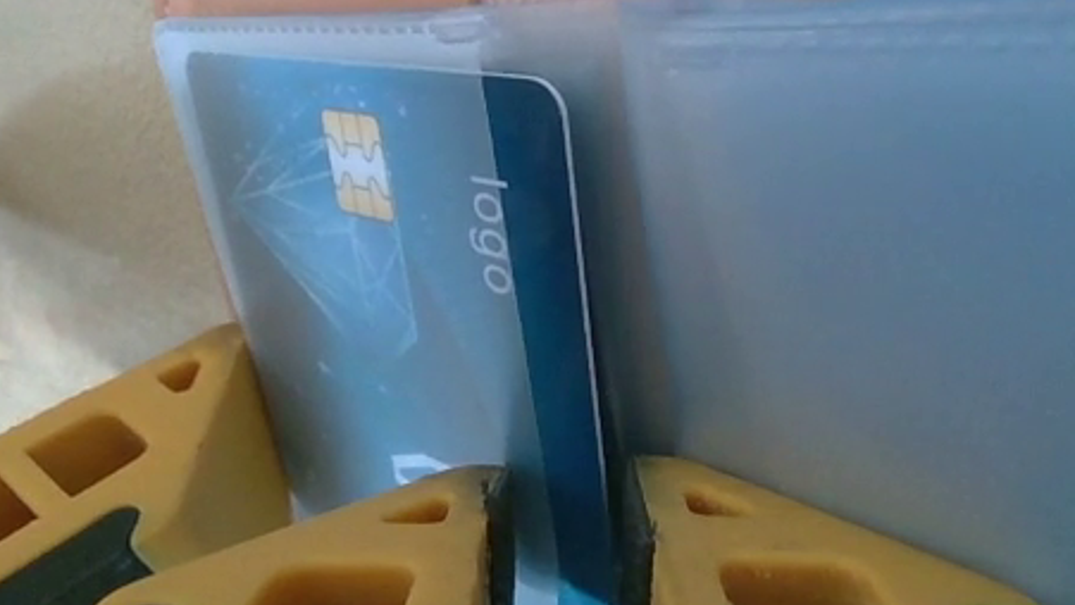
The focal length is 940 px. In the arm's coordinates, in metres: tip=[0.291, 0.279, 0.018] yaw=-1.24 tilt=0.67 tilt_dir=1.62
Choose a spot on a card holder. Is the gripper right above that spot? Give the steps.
Card holder: at (952, 313)
Going straight down, the gripper lands at: (570, 501)
Gap right in the picture: about 0.034 m
Gap up in the picture: about 0.032 m
Picture right, in the arm's axes = (cos(yaw), sin(yaw)) = (cos(-1.24), sin(-1.24)) = (0.325, -0.946)
Picture up, in the arm's axes = (-sin(yaw), cos(yaw)) = (0.946, 0.325)
Move = gap right * picture right + gap up * picture up = 0.034 * (0.325, -0.946) + 0.032 * (0.946, 0.325) = (0.041, -0.022) m
Target = tip + move = (0.291, 0.279) + (0.041, -0.022) = (0.332, 0.257) m
Distance to move = sqrt(0.041^2 + (-0.022)^2) = 0.047 m
Lined up (within 0.02 m)? 0.047 >= 0.02, so no
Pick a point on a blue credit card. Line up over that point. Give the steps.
Blue credit card: at (415, 289)
Going straight down, the gripper lands at: (570, 501)
Gap right in the picture: about -0.016 m
Gap up in the picture: about 0.021 m
Picture right, in the arm's axes = (cos(yaw), sin(yaw)) = (cos(-1.24), sin(-1.24)) = (0.325, -0.946)
Picture up, in the arm's axes = (-sin(yaw), cos(yaw)) = (0.946, 0.325)
Move = gap right * picture right + gap up * picture up = -0.016 * (0.325, -0.946) + 0.021 * (0.946, 0.325) = (0.015, 0.022) m
Target = tip + move = (0.291, 0.279) + (0.015, 0.022) = (0.306, 0.301) m
Distance to move = sqrt(0.015^2 + 0.022^2) = 0.027 m
Lined up to begin with (within 0.02 m)? 0.027 >= 0.02, so no
